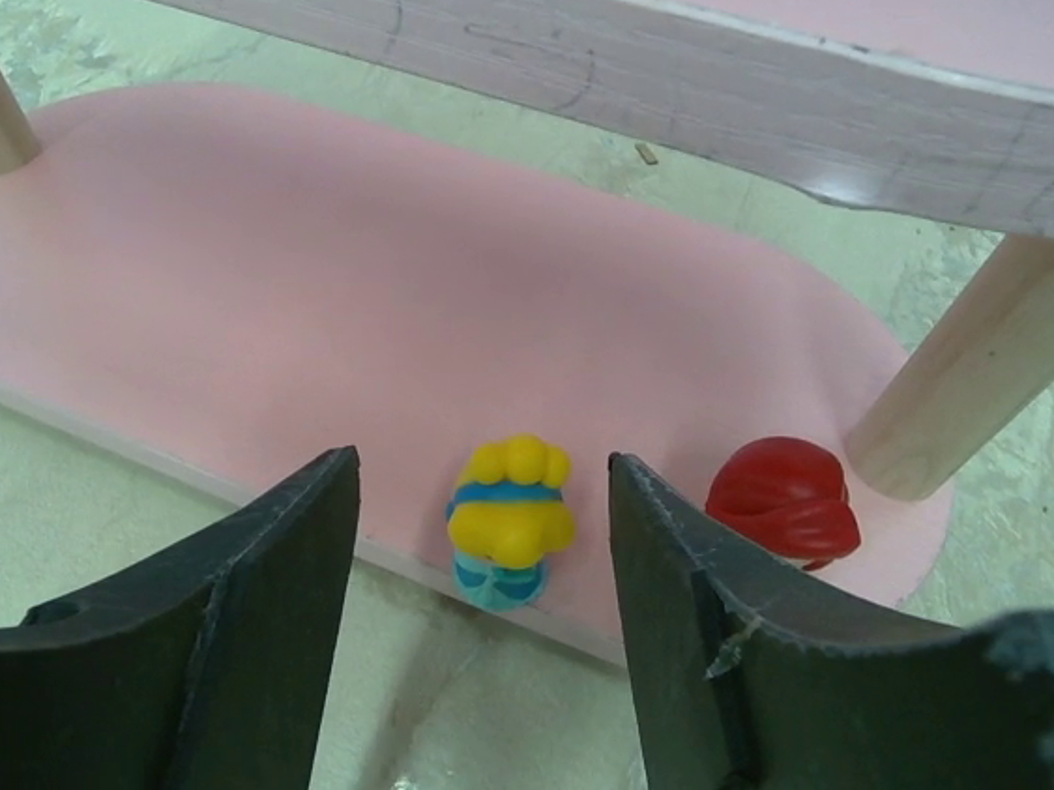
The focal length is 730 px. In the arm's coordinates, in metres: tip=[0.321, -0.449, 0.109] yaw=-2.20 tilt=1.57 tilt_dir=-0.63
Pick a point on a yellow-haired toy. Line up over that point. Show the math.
Yellow-haired toy: at (508, 515)
Spot straight below the gripper: (482, 469)
Offset right in the image ≈ 0.006 m
Offset up in the image ≈ -0.001 m
Image right, in the arm's axes = (cos(yaw), sin(yaw)) = (cos(-2.20), sin(-2.20)) = (-0.589, -0.808)
Image up, in the arm's axes = (-sin(yaw), cos(yaw)) = (0.808, -0.589)
Move = offset right × image right + offset up × image up = 0.006 × (-0.589, -0.808) + (-0.001) × (0.808, -0.589) = (-0.004, -0.004) m
Goal = tip + move = (0.321, -0.449) + (-0.004, -0.004) = (0.317, -0.453) m
Length of the move = √((-0.004)² + (-0.004)²) = 0.006 m
Lined up before moving (within 0.02 m)? 0.006 < 0.02, so yes
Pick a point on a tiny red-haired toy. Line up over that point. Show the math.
Tiny red-haired toy: at (779, 491)
Spot straight below the gripper: (482, 469)
Offset right in the image ≈ 0.069 m
Offset up in the image ≈ 0.008 m (measured in the arm's xy plane; from this camera angle, the point appears below the landing spot)
Image right, in the arm's axes = (cos(yaw), sin(yaw)) = (cos(-2.20), sin(-2.20)) = (-0.589, -0.808)
Image up, in the arm's axes = (-sin(yaw), cos(yaw)) = (0.808, -0.589)
Move = offset right × image right + offset up × image up = 0.069 × (-0.589, -0.808) + 0.008 × (0.808, -0.589) = (-0.034, -0.060) m
Goal = tip + move = (0.321, -0.449) + (-0.034, -0.060) = (0.287, -0.509) m
Length of the move = √((-0.034)² + (-0.060)²) = 0.069 m
Lined up before moving (within 0.02 m)? 0.069 ≥ 0.02, so no
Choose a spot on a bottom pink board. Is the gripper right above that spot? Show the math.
Bottom pink board: at (231, 281)
Spot straight below the gripper: (482, 469)
Offset right in the image ≈ -0.094 m
Offset up in the image ≈ 0.112 m
Image right, in the arm's axes = (cos(yaw), sin(yaw)) = (cos(-2.20), sin(-2.20)) = (-0.589, -0.808)
Image up, in the arm's axes = (-sin(yaw), cos(yaw)) = (0.808, -0.589)
Move = offset right × image right + offset up × image up = -0.094 × (-0.589, -0.808) + 0.112 × (0.808, -0.589) = (0.146, 0.010) m
Goal = tip + move = (0.321, -0.449) + (0.146, 0.010) = (0.467, -0.439) m
Length of the move = √(0.146² + 0.010²) = 0.146 m
Lined up (within 0.02 m)? 0.146 ≥ 0.02, so no
